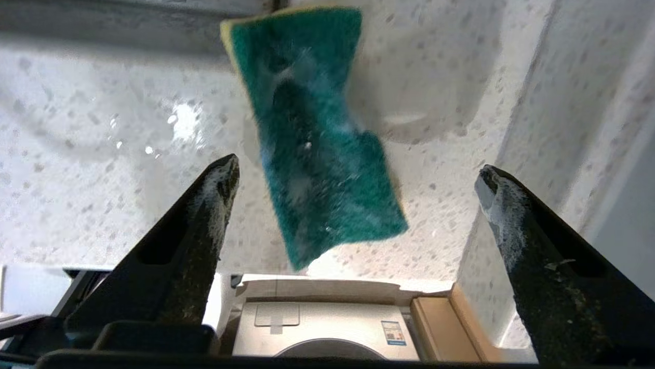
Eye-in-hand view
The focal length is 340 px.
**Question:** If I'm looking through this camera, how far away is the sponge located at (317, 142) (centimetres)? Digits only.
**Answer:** 12.7

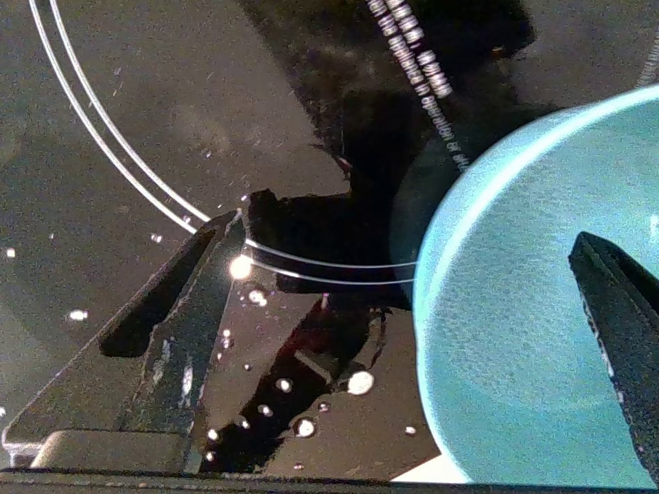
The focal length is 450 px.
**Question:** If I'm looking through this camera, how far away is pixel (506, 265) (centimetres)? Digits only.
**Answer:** 13.2

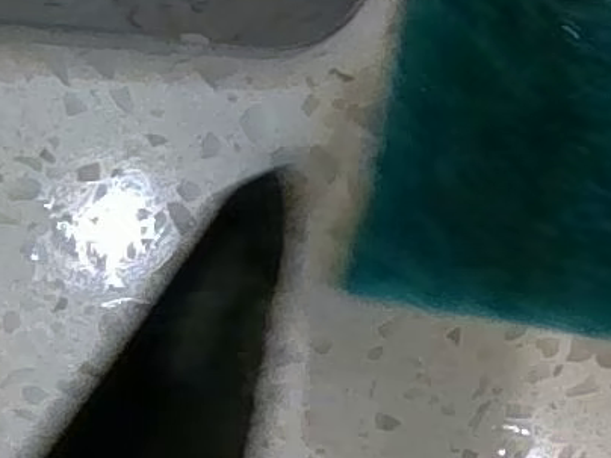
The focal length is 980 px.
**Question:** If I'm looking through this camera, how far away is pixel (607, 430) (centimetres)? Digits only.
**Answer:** 13.5

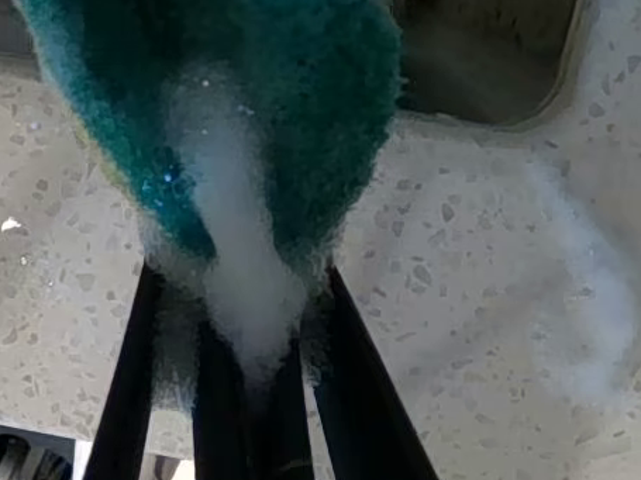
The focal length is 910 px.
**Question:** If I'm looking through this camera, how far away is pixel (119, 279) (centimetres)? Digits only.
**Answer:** 24.1

